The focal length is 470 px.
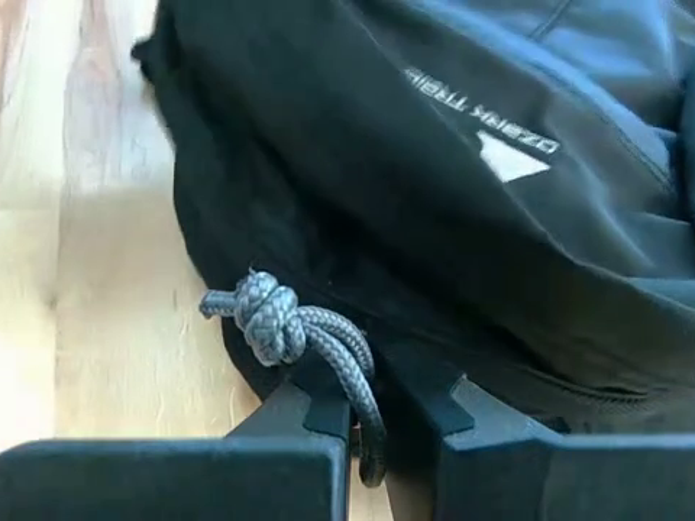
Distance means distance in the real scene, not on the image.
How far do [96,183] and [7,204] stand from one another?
38mm

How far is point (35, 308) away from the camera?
0.181 metres

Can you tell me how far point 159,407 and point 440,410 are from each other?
14.4cm

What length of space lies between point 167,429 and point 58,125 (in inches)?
6.36

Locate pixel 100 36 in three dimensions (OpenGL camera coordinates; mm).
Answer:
(-143, 130, -262)

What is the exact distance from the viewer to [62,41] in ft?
0.829

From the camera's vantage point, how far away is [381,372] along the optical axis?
84mm

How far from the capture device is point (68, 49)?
9.87 inches

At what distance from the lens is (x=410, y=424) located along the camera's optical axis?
0.230 feet

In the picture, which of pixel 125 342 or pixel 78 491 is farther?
pixel 125 342

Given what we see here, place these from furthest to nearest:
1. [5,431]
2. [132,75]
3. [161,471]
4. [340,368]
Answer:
[132,75] > [5,431] > [340,368] > [161,471]

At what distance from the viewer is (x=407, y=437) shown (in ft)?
0.233

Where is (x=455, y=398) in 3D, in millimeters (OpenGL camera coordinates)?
(15, -20, -68)

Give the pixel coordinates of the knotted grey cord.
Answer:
[296,340]

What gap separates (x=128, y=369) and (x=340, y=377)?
136 millimetres

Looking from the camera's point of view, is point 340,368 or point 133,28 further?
point 133,28

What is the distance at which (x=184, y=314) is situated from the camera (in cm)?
19.5

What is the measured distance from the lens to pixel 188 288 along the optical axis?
201 mm
